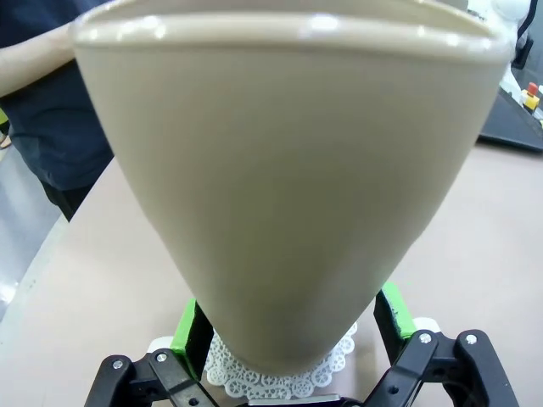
> Which is closer: point 482,366, point 15,268?
point 482,366
> By how much does the camera's distance to point 470,278 exceed its distance to point 154,394? Roughly is fine.
4in
> How far does point 90,310 lie from the point of view of this shot? Roughly is fine.
6in
> Depth check: is point 311,342 in front of point 21,209 from the camera's point of view?
yes
> What distance is there between point 90,310 and point 311,342? Roughly is fine.
6in
